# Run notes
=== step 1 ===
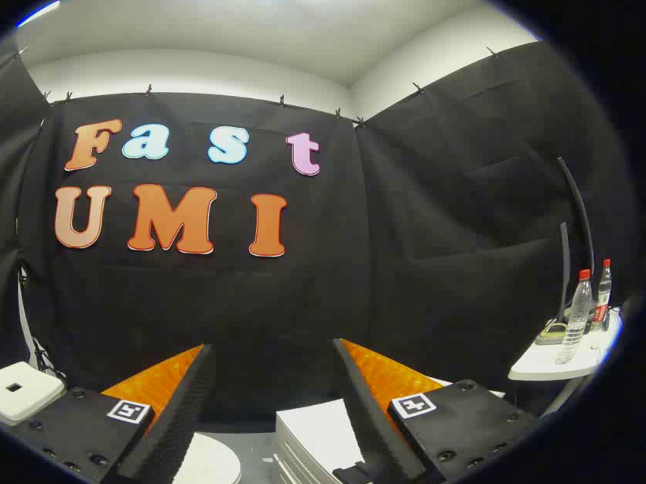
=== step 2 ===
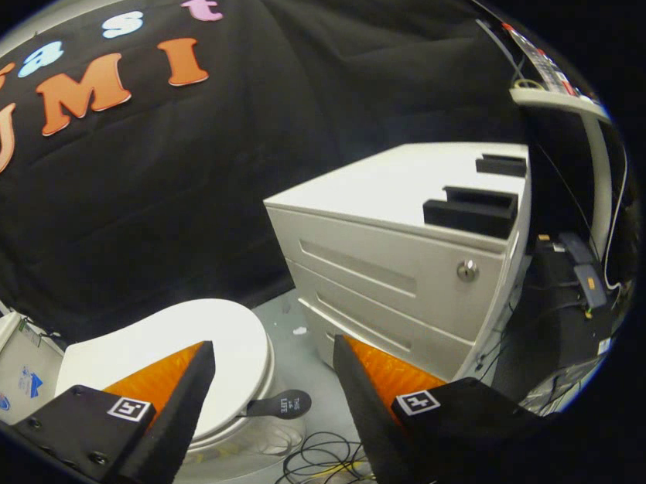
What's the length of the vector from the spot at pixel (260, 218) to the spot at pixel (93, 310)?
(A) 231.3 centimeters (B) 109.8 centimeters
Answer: (B)
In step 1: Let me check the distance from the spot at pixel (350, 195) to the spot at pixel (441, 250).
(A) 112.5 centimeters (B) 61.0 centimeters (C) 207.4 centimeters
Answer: (B)
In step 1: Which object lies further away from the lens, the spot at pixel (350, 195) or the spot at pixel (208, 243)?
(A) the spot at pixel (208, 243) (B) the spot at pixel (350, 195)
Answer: (B)
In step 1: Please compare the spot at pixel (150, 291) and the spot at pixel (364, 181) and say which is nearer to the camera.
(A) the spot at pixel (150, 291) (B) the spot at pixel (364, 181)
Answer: (A)
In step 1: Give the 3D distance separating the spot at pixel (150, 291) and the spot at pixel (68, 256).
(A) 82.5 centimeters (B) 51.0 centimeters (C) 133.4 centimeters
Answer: (B)
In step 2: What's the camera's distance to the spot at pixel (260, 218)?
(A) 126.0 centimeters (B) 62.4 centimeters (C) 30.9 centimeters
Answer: (A)
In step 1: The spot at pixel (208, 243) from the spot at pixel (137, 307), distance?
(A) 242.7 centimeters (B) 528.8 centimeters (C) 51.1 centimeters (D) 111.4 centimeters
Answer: (C)
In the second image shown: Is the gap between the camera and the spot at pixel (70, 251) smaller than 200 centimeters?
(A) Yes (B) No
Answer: (A)
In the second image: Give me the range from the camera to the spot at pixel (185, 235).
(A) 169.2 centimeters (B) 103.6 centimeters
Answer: (B)
